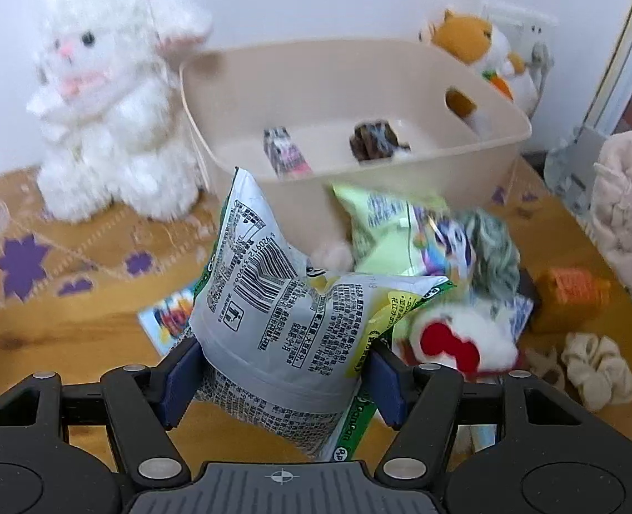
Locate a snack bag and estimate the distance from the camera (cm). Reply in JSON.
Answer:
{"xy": [278, 312], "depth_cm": 11.5}

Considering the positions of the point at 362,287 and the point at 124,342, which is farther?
the point at 124,342

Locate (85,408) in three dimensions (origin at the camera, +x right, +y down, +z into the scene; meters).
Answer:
(-0.053, 0.035, 0.081)

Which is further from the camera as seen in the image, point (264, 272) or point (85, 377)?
point (85, 377)

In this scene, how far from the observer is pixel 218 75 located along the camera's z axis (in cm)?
38.9

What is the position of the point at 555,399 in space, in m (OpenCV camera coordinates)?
(0.056, 0.032, 0.080)

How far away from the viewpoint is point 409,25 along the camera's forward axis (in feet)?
1.681

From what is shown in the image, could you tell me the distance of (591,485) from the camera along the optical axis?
0.164ft

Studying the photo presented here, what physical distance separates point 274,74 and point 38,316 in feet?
1.122

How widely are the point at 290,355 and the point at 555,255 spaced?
41.2cm

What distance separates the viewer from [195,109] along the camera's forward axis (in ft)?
1.292

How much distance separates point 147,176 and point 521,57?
532 mm

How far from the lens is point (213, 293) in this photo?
12.2 cm

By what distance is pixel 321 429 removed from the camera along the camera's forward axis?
0.129m

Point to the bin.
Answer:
[500,151]

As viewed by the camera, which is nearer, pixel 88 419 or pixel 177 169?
pixel 88 419

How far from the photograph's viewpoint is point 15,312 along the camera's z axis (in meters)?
0.268

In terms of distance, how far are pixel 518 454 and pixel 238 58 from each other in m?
0.423

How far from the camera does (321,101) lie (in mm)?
482
